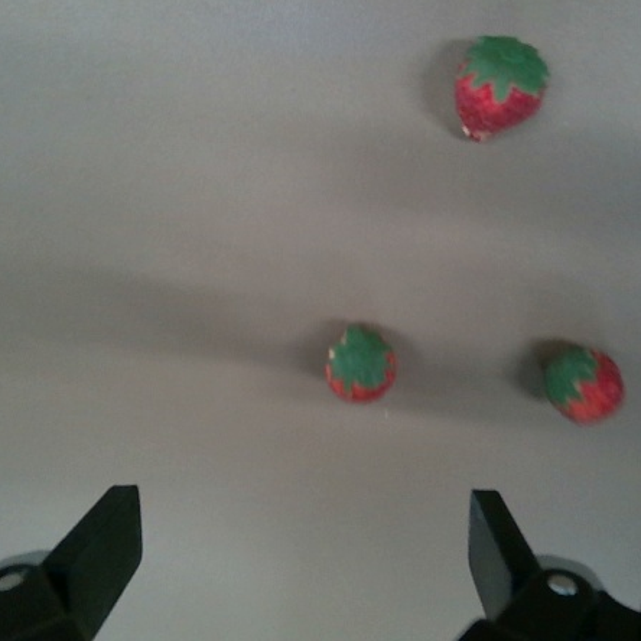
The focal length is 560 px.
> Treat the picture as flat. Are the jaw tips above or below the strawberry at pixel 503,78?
Below.
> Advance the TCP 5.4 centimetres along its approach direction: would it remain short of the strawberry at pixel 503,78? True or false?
False.
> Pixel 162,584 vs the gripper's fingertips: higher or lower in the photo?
Lower.
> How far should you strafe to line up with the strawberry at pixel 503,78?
65 millimetres right.
